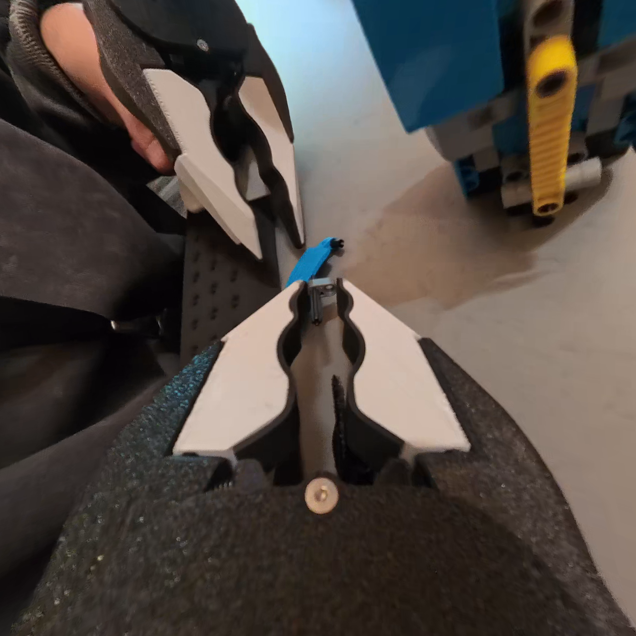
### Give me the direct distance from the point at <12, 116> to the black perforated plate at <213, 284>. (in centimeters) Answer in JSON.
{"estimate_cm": 17.0}

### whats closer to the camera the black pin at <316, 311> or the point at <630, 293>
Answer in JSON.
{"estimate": "point at <630, 293>"}

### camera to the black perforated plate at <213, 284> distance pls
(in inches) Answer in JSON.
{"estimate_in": 8.8}

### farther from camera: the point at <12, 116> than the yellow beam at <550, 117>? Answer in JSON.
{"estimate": true}

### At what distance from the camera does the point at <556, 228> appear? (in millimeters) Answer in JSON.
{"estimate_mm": 113}

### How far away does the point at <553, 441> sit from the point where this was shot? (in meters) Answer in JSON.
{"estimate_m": 0.099}

